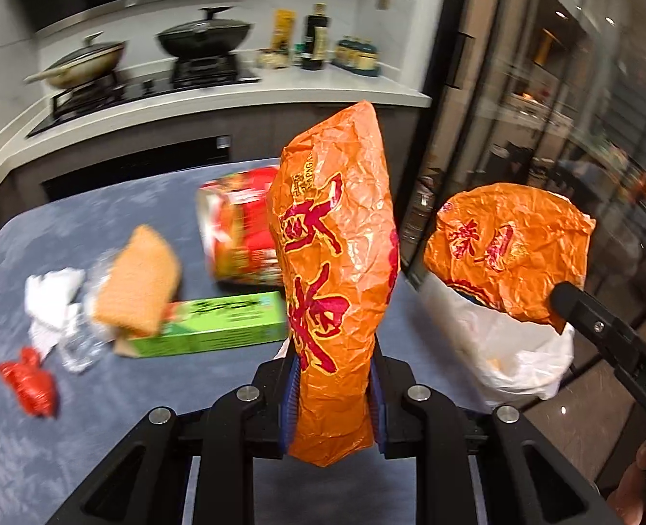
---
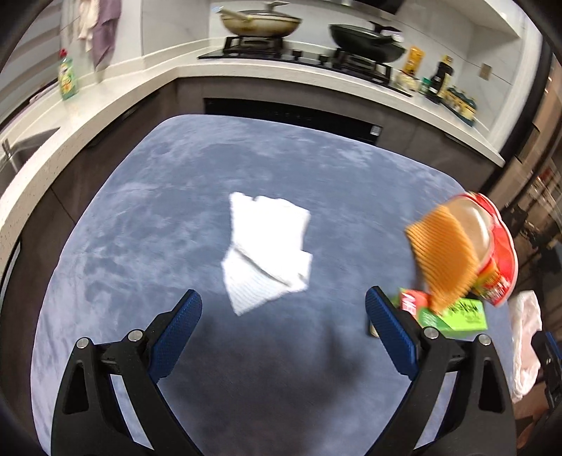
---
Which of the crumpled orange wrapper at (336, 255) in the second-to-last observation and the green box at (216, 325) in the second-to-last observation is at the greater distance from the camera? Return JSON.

{"value": "green box"}

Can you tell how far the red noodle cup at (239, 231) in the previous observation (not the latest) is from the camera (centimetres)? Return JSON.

{"value_cm": 26.6}

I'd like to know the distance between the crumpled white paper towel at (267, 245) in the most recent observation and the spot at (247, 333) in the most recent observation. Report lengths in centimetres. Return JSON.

{"value_cm": 7.6}

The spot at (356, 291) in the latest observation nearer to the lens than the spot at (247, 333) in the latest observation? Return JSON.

{"value": false}

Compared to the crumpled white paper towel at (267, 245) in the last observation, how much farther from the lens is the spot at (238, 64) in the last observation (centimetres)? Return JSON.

{"value_cm": 29.1}

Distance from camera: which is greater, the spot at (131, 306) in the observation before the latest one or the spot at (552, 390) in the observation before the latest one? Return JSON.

{"value": "spot at (552, 390) in the observation before the latest one"}

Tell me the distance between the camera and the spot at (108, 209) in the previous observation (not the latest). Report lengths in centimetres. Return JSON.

{"value_cm": 37.8}

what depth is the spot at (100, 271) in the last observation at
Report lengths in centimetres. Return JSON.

{"value_cm": 16.1}

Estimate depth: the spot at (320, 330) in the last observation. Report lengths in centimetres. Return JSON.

{"value_cm": 16.7}

